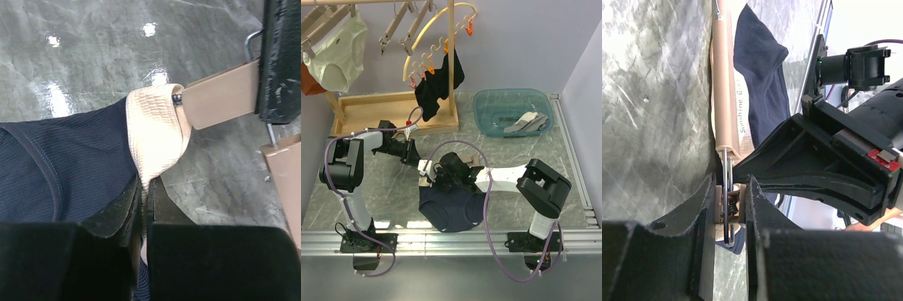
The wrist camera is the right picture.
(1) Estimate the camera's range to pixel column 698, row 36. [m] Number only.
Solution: 0.23
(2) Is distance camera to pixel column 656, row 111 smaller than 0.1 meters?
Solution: No.
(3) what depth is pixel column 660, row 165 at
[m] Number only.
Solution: 0.19
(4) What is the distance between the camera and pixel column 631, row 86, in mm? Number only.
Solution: 168
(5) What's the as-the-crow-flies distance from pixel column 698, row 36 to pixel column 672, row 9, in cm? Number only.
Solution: 3
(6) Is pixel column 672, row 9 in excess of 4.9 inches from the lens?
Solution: Yes.
